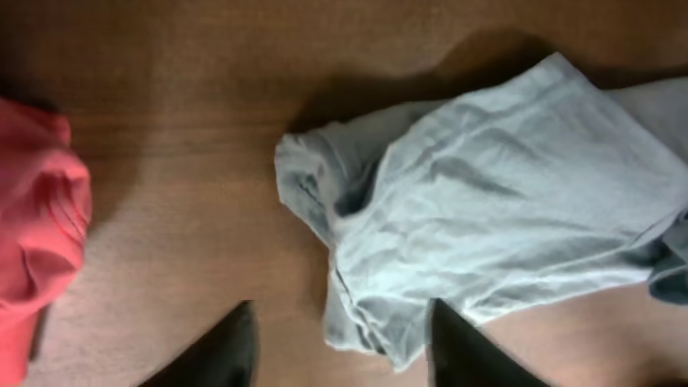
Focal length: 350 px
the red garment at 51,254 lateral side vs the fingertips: left
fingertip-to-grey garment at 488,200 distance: 12 centimeters
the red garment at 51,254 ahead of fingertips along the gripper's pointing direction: 4 centimeters
